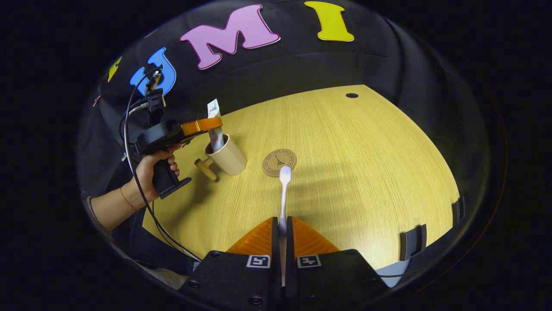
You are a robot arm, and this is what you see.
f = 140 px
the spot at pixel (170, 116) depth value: 59.6 centimetres
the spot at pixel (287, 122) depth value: 45.8 centimetres
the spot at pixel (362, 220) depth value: 18.6 centimetres
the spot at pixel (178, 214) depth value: 33.4 centimetres
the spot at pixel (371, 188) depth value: 21.7 centimetres
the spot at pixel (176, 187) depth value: 21.2 centimetres
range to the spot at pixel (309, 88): 55.9 centimetres
